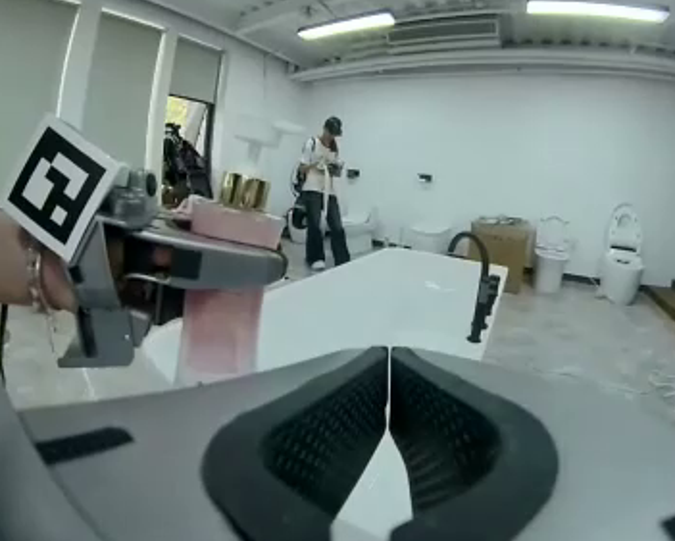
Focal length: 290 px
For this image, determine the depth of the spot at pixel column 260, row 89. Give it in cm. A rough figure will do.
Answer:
356
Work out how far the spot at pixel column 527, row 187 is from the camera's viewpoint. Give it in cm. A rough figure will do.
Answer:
269
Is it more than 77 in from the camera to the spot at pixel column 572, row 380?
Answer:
Nope.
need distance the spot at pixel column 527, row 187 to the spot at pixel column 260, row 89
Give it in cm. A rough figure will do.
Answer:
373
